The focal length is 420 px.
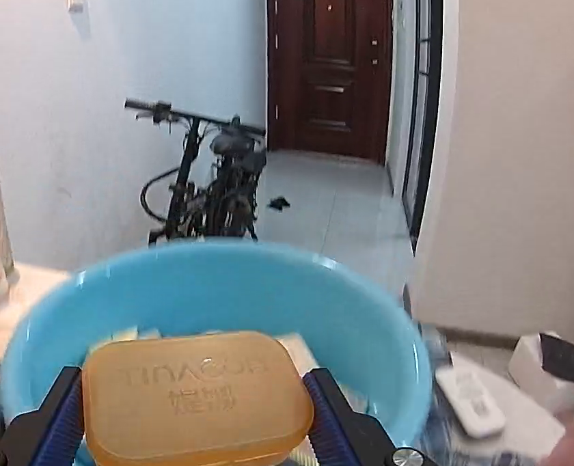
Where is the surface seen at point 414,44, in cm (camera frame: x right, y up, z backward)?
(99.3, 137.3, -277.9)

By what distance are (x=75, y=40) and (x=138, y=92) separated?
479 millimetres

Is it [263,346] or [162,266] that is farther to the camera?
[162,266]

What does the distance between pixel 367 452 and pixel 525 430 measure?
0.401m

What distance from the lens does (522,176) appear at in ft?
4.407

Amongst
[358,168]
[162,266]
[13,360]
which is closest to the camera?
[13,360]

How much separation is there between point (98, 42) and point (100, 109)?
0.263 m

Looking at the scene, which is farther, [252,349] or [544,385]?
[544,385]

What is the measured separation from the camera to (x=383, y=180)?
11.953 ft

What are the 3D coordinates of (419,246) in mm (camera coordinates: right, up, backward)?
(575, -49, -1743)

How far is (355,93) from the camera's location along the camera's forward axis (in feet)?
12.481

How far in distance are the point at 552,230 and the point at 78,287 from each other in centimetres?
161.0

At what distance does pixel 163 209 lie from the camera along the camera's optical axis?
1983mm

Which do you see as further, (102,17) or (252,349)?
(102,17)

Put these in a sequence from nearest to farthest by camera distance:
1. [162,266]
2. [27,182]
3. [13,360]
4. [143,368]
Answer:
[143,368], [13,360], [162,266], [27,182]

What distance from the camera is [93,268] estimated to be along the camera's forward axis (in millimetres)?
351

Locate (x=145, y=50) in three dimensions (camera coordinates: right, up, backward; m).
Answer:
(-0.583, 0.819, -1.657)

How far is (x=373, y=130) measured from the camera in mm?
3902

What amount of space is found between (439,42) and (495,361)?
1656 mm

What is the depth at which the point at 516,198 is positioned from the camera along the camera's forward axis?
1.378 metres

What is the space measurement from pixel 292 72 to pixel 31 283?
3.694 metres

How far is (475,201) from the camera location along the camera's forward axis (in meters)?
1.423

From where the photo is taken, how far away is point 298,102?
3.936m
